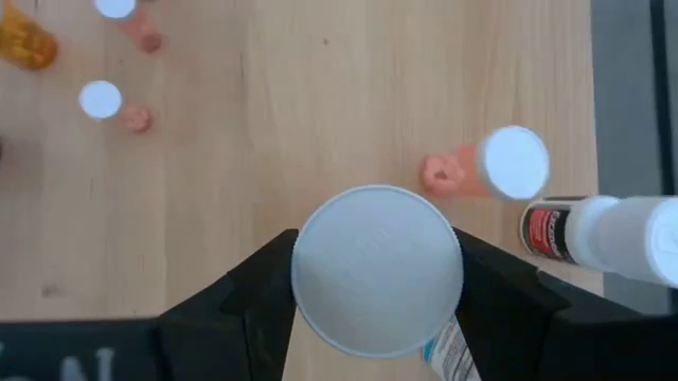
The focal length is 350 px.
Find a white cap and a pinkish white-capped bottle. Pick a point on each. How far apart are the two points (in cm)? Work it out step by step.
White cap: pixel (319, 308), depth ≈ 8.0 cm
Pinkish white-capped bottle: pixel (498, 167), depth ≈ 11.9 cm
Offset in the image plane ≈ 7.0 cm
Depth offset = 11.9 − 8.0 = 3.9 cm
Distance = √(offset in the image plane² + depth offset²) = √(7.0² + 3.9²) = 8.0 cm
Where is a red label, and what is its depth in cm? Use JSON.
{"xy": [547, 231], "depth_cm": 17.0}
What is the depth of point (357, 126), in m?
0.17
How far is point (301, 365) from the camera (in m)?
0.16
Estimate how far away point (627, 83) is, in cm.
104.3
